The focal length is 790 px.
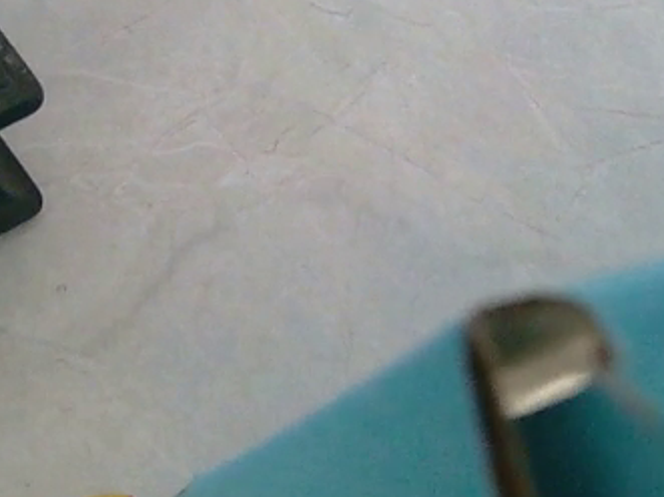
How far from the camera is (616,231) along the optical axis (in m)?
0.199

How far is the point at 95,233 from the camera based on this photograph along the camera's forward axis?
6.08 inches

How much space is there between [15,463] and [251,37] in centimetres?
11.0

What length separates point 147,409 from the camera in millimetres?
144

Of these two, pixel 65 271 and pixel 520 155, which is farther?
pixel 520 155

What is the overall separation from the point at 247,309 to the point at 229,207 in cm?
2.3

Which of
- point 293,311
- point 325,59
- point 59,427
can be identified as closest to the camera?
point 59,427

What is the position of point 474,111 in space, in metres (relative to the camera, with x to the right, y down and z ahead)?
(0.034, -0.034, 0.199)

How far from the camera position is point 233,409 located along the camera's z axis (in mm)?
150

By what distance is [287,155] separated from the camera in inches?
6.96

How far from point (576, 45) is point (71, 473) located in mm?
168

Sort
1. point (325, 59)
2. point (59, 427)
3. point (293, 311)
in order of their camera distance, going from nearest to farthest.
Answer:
point (59, 427) → point (293, 311) → point (325, 59)

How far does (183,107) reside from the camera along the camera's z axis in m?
0.173

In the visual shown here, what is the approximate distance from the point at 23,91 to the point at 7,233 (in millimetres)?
44

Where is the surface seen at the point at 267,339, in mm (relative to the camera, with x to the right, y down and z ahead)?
(-13, 18, 158)

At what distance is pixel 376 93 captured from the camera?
192mm

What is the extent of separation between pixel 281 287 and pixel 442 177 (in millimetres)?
50

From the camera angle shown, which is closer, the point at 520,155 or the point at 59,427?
the point at 59,427

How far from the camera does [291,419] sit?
153mm

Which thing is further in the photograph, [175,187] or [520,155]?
[520,155]

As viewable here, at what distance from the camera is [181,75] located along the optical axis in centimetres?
17.6

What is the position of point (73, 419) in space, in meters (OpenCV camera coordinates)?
(-0.047, 0.031, 0.139)

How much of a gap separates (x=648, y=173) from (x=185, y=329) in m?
0.126
